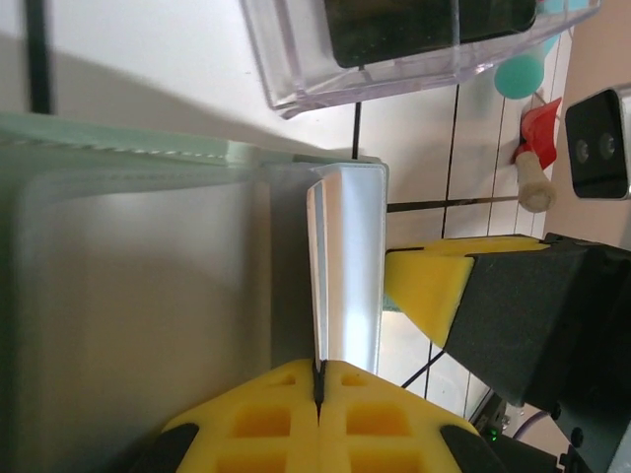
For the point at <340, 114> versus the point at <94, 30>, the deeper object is the point at <340, 114>.
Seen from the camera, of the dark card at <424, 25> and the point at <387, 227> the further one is the point at <387, 227>.
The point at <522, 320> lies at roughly 13.3 cm from the camera.
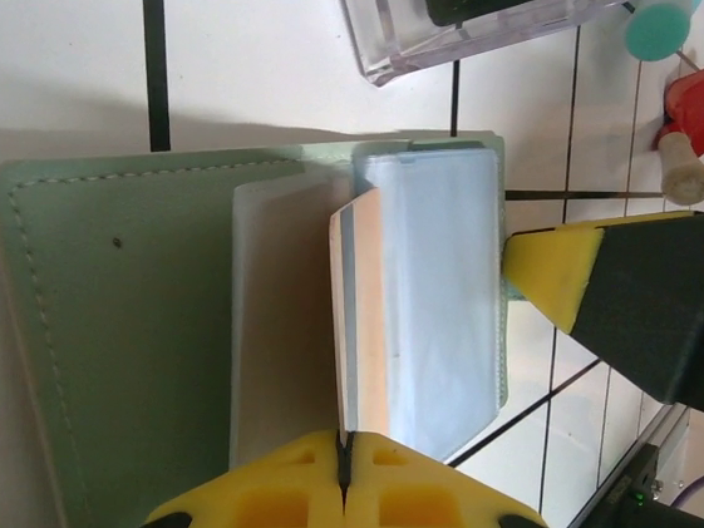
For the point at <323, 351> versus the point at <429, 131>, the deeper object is the point at <429, 131>.
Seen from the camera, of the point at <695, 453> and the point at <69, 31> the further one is the point at <695, 453>.
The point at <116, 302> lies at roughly 8.5 cm from the camera.
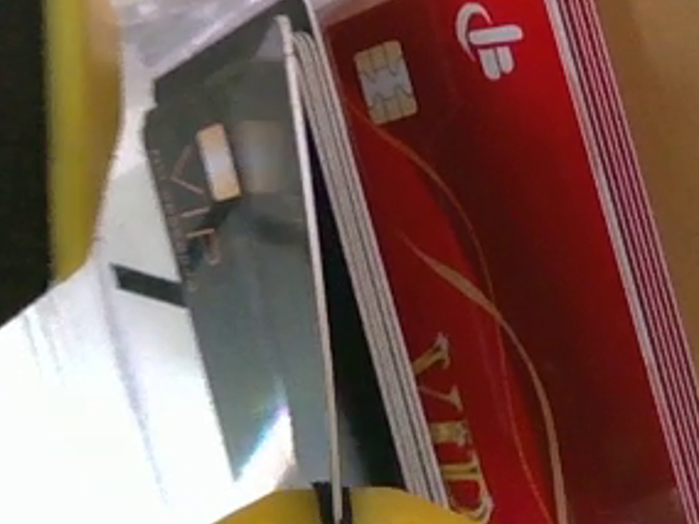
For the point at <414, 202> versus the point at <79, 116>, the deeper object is the point at <414, 202>.
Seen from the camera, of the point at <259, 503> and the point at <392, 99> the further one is the point at <392, 99>.
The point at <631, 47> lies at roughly 13.2 cm from the camera.
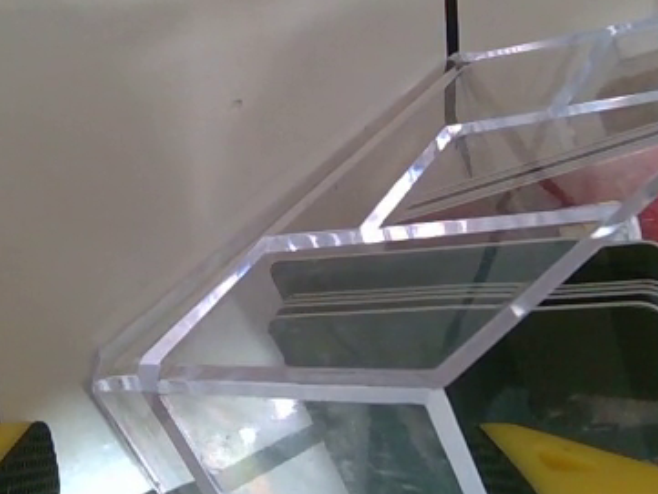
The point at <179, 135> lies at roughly 10.3 cm from the camera.
